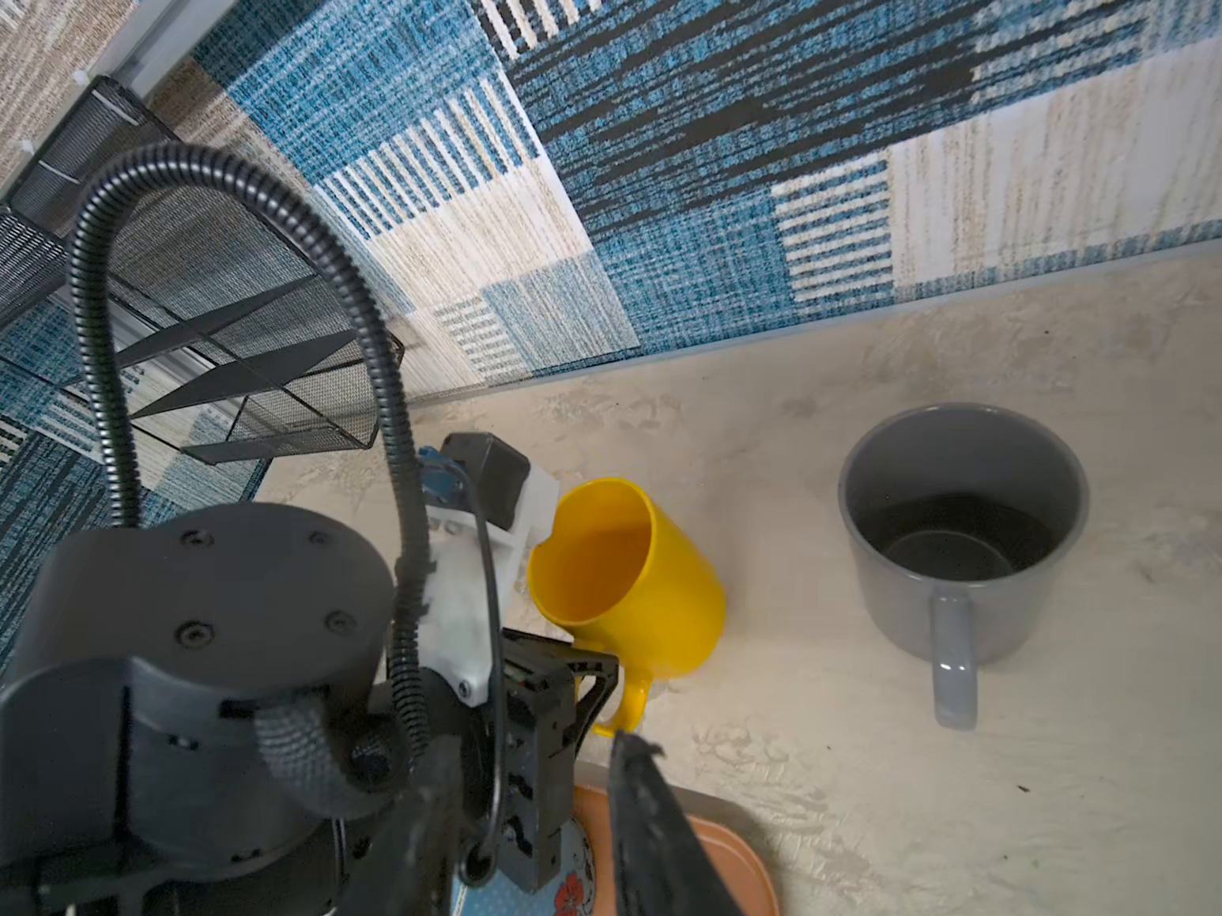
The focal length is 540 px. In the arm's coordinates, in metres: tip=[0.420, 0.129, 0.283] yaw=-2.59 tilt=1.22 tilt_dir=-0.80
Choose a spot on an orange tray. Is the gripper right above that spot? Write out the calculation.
Orange tray: pixel (742, 862)
Where the gripper would land: (794, 876)
Error right in the image ≈ -0.023 m
Error up in the image ≈ 0.006 m
Image right, in the arm's axes = (cos(yaw), sin(yaw)) = (cos(-2.59), sin(-2.59)) = (-0.852, -0.524)
Image up, in the arm's axes = (-sin(yaw), cos(yaw)) = (0.524, -0.852)
Move = error right × image right + error up × image up = -0.023 × (-0.852, -0.524) + 0.006 × (0.524, -0.852) = (0.023, 0.007) m
Target = tip + move = (0.420, 0.129) + (0.023, 0.007) = (0.443, 0.136) m
Distance to move = √(0.023² + 0.007²) = 0.024 m
Lined up (within 0.02 m)? 0.024 ≥ 0.02, so no
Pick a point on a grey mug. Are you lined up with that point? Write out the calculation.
Grey mug: pixel (959, 534)
Where the gripper would land: (794, 876)
Error right in the image ≈ 0.132 m
Error up in the image ≈ 0.137 m
Image right, in the arm's axes = (cos(yaw), sin(yaw)) = (cos(-2.59), sin(-2.59)) = (-0.852, -0.524)
Image up, in the arm's axes = (-sin(yaw), cos(yaw)) = (0.524, -0.852)
Move = error right × image right + error up × image up = 0.132 × (-0.852, -0.524) + 0.137 × (0.524, -0.852) = (-0.041, -0.186) m
Target = tip + move = (0.420, 0.129) + (-0.041, -0.186) = (0.379, -0.057) m
Distance to move = √((-0.041)² + (-0.186)²) = 0.190 m
Lined up (within 0.02 m)? 0.190 ≥ 0.02, so no
